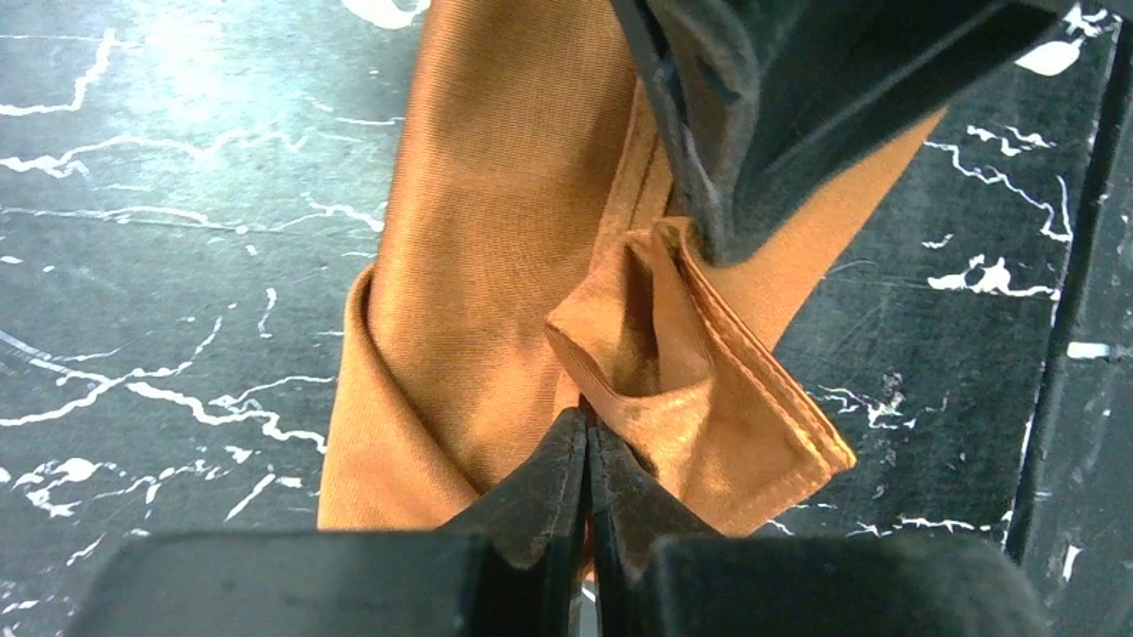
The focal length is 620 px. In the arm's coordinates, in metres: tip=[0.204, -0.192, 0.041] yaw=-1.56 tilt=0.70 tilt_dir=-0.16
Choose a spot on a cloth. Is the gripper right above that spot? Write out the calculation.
Cloth: at (537, 297)
Where the gripper would land: (572, 391)
Gap right in the image ≈ -0.011 m
Gap up in the image ≈ 0.029 m
Image right, in the arm's axes = (cos(yaw), sin(yaw)) = (cos(-1.56), sin(-1.56)) = (0.011, -1.000)
Image up, in the arm's axes = (-sin(yaw), cos(yaw)) = (1.000, 0.011)
Move = gap right · image right + gap up · image up = -0.011 · (0.011, -1.000) + 0.029 · (1.000, 0.011) = (0.029, 0.011) m
Goal = tip + move = (0.204, -0.192) + (0.029, 0.011) = (0.233, -0.181) m
Length of the move = √(0.029² + 0.011²) = 0.031 m
Lined up (within 0.02 m)? 0.031 ≥ 0.02, so no
